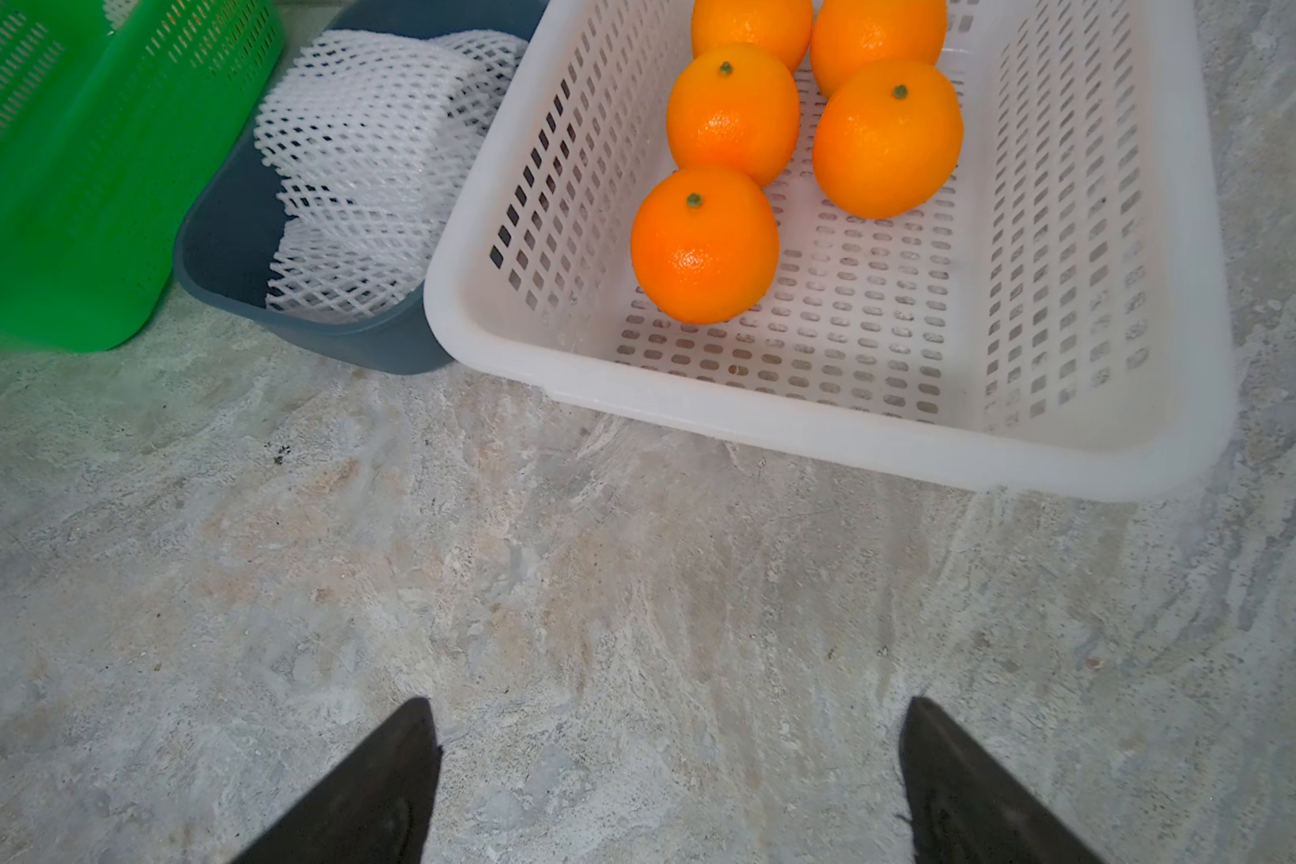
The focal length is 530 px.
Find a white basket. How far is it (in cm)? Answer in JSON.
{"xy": [828, 424], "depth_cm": 16.8}
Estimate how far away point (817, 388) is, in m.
0.278
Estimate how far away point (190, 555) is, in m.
0.294
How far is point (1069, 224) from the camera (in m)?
0.230
